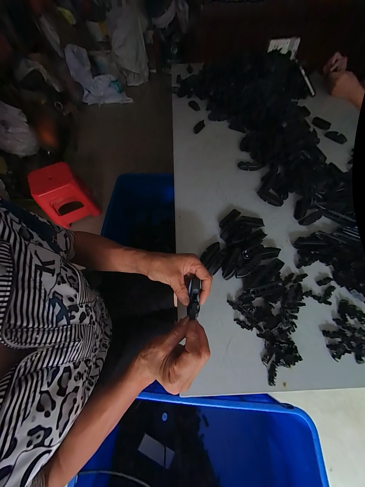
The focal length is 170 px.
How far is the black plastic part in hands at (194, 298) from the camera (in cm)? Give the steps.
Endpoints: (195, 277), (192, 320)
Physical size ~ 7.0 cm
Size in pixels = sqrt((195 - 192)**2 + (320 - 277)**2) = 43 px
Depth = focal length * physical size / size in pixels = 170 * 7.0 / 43 = 27.7 cm
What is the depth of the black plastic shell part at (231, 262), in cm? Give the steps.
Endpoints: (240, 249), (224, 279)
Physical size ~ 7.3 cm
Size in pixels = sqrt((240 - 224)**2 + (279 - 249)**2) = 34 px
Depth = focal length * physical size / size in pixels = 170 * 7.3 / 34 = 36.5 cm
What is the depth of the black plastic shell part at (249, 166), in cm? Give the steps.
Endpoints: (237, 165), (264, 166)
Physical size ~ 8.4 cm
Size in pixels = sqrt((264 - 237)**2 + (166 - 165)**2) = 27 px
Depth = focal length * physical size / size in pixels = 170 * 8.4 / 27 = 52.9 cm
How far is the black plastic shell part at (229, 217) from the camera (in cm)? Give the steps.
Endpoints: (220, 228), (238, 211)
Physical size ~ 6.4 cm
Size in pixels = sqrt((238 - 220)**2 + (228 - 211)**2) = 25 px
Depth = focal length * physical size / size in pixels = 170 * 6.4 / 25 = 43.5 cm
